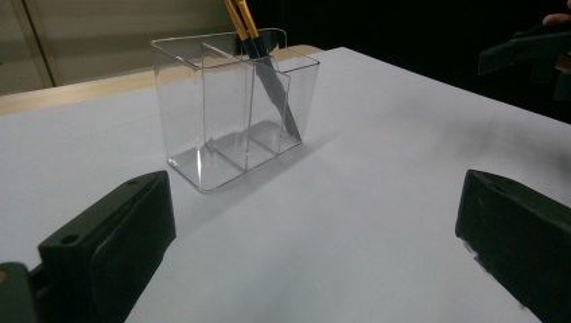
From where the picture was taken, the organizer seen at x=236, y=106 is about 8 inches away.
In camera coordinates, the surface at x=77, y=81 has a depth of 51 inches.
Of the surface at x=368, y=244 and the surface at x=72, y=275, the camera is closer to the surface at x=72, y=275.
